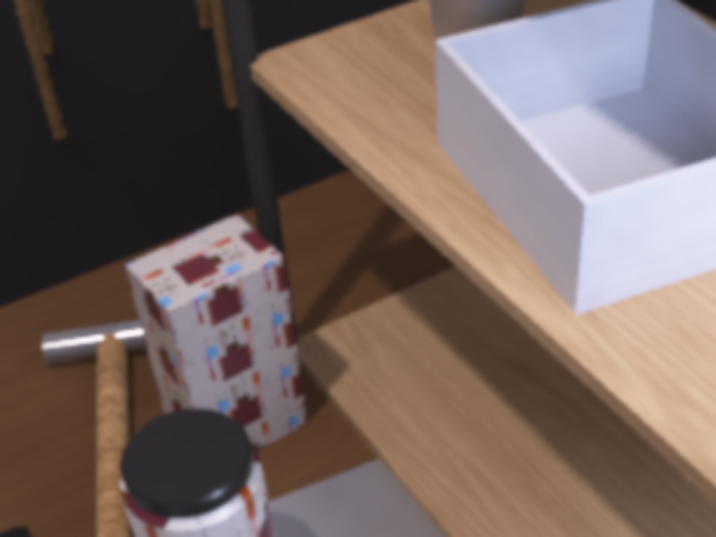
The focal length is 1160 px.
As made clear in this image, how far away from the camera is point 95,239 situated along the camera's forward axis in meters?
2.29

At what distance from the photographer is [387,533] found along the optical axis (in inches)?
32.87

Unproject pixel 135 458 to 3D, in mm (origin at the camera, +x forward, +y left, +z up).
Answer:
(709, 136, -116)

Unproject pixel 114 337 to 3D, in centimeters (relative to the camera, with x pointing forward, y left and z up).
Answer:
(98.0, 20.3, -5.9)

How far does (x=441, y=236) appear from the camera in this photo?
0.65m

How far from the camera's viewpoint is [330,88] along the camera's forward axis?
0.78 meters

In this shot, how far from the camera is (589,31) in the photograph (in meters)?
0.70

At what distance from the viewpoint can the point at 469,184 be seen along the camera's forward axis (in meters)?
0.69

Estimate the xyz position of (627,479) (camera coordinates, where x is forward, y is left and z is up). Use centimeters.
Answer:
(84.5, -20.1, -15.7)

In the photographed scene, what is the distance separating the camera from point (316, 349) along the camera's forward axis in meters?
0.97

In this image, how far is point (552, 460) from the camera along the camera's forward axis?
0.86 metres

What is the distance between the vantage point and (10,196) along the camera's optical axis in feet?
7.94
